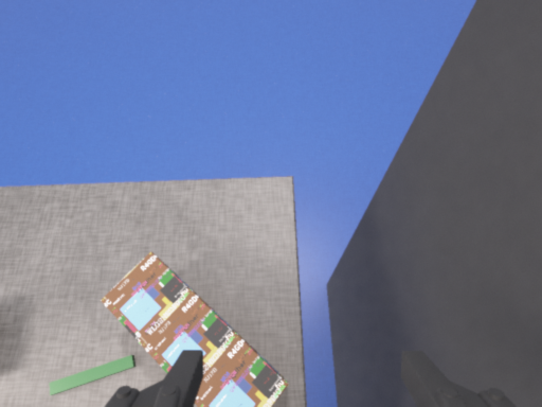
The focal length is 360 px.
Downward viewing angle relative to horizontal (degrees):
65
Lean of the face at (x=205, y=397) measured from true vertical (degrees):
90
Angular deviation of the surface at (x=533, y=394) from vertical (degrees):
0
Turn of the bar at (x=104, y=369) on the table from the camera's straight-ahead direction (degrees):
76
